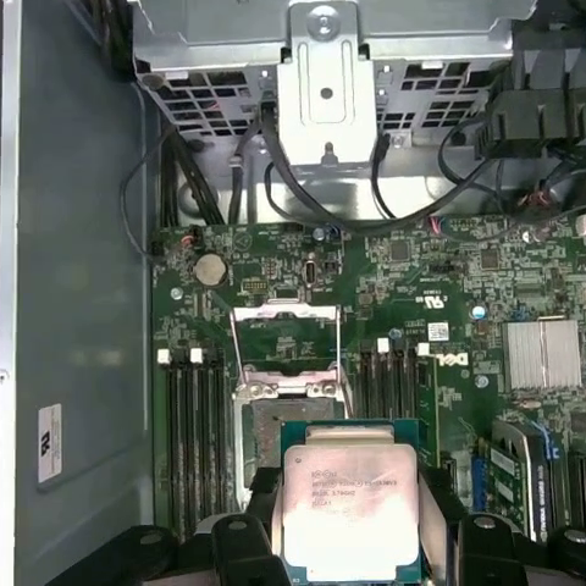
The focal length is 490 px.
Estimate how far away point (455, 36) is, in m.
0.243
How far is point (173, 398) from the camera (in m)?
0.307
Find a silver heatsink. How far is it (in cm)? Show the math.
Position in the image: (541, 348)
Edges: (506, 356), (578, 352)
Size in pixels = √((578 − 506)² + (356 − 352)²) = 72 px
Actual size ≈ 4.5 cm
Distance = focal length × actual size / size in pixels = 490 × 4.5 / 72 = 30.6 cm
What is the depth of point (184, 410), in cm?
30.8
